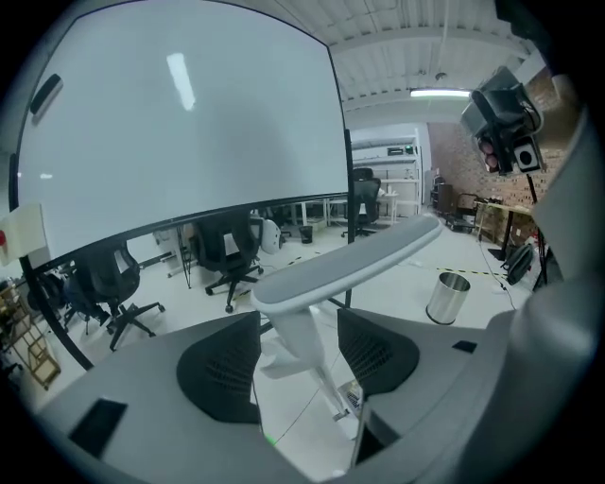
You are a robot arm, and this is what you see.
Q: Say which is nearer to the lens: the spot at (x=362, y=300) or the spot at (x=200, y=128).
A: The spot at (x=200, y=128).
Q: Tell me the distance from the viewpoint to the spot at (x=201, y=278). Answer in centimeters.
A: About 158 centimetres.
Q: In terms of distance from the camera, does the spot at (x=201, y=252) exceed the spot at (x=251, y=280)? Write 1 for yes and 0 for no.
A: 0
Q: More than 200 centimetres between the camera and the spot at (x=219, y=289)? Write 1 for yes and 0 for no.
A: 0
Q: Next, the distance between the spot at (x=251, y=280) and the spot at (x=201, y=278). Answer in centimeters.
A: About 83 centimetres.
